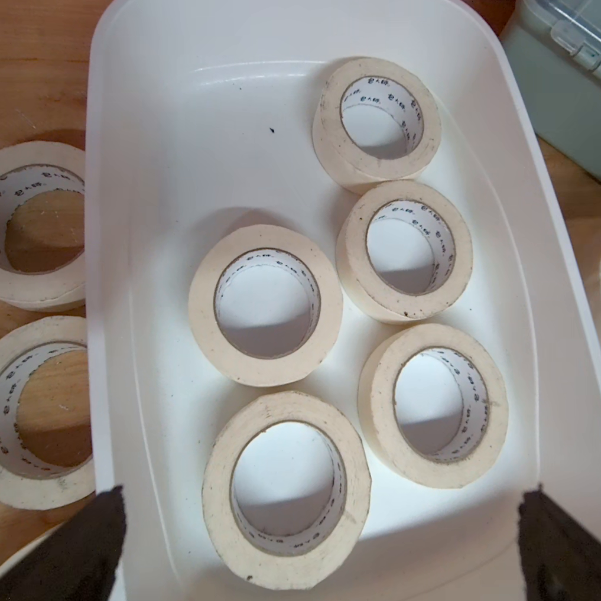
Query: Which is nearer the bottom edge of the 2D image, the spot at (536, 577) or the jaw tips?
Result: The spot at (536, 577)
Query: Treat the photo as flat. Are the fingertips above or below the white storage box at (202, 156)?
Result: Below
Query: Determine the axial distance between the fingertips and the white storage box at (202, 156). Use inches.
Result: About 11.9 inches
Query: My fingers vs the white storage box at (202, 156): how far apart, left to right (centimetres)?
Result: 9.9 centimetres left
